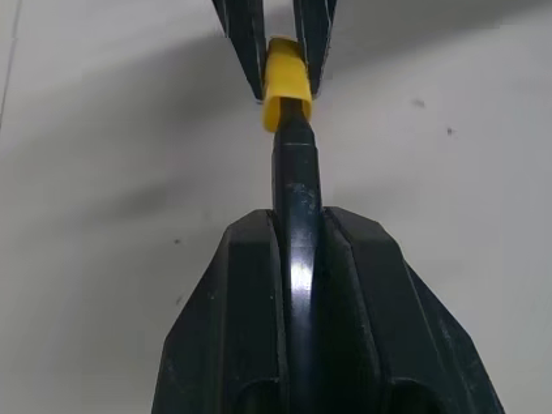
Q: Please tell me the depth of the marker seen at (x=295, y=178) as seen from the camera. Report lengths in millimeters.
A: 94 mm.
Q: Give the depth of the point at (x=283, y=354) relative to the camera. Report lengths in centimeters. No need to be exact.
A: 6 cm.
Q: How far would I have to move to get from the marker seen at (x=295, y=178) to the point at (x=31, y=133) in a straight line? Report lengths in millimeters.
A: 232 mm.
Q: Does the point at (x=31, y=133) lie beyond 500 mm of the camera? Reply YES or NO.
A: NO.
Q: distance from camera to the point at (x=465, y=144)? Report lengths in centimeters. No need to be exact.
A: 20 cm.
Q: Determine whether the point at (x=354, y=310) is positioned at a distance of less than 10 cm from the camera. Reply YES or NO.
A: YES.
